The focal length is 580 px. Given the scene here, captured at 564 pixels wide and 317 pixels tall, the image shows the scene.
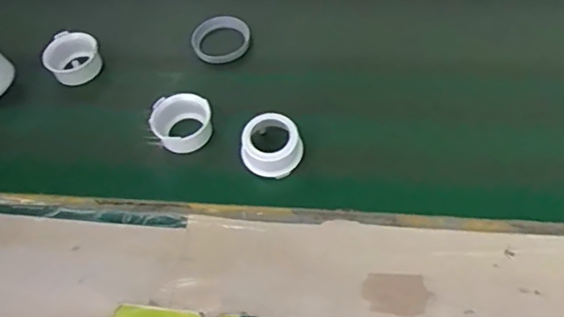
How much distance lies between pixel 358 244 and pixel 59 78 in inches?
13.69

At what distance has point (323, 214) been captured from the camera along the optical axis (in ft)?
1.564

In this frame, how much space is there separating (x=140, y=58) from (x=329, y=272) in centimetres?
31.8

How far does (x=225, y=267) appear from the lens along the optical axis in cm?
45.1

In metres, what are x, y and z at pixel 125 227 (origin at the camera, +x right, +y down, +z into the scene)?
(-0.129, 0.057, 0.479)

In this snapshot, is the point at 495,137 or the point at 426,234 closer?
the point at 426,234

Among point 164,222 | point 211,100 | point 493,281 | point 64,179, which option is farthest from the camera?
point 64,179

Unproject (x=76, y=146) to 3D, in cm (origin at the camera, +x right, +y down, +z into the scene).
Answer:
(-21.3, -1.2, 60.2)

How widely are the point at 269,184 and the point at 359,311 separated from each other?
146 mm

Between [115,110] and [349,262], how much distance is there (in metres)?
0.298

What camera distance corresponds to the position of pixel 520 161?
0.509 metres

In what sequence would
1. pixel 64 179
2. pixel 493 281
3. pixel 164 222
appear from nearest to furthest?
pixel 493 281, pixel 164 222, pixel 64 179

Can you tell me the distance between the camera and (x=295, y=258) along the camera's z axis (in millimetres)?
449

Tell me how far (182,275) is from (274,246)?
7.5cm

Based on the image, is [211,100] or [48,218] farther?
[211,100]

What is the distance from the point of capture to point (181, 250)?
465 millimetres

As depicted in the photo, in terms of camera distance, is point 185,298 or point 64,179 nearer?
point 185,298

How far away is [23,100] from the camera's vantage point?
60.3 cm

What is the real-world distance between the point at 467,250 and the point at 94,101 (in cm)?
39.2

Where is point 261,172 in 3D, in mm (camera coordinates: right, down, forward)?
(-17, 12, 505)

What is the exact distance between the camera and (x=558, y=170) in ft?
1.656

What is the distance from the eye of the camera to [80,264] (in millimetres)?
465

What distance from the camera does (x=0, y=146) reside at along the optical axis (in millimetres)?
604
